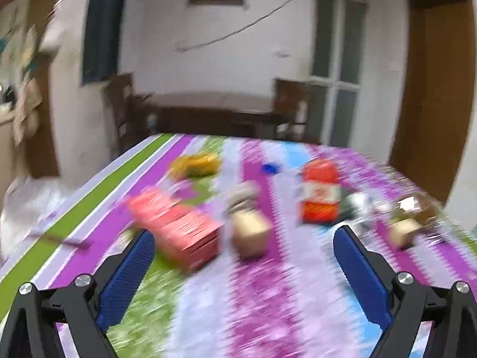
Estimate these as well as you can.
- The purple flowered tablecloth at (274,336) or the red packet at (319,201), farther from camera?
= red packet
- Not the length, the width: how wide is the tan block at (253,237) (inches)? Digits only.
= 1.7
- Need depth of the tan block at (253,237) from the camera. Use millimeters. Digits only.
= 251
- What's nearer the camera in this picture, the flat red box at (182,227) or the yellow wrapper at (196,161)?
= flat red box
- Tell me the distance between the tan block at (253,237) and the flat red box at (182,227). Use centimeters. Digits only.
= 7.9
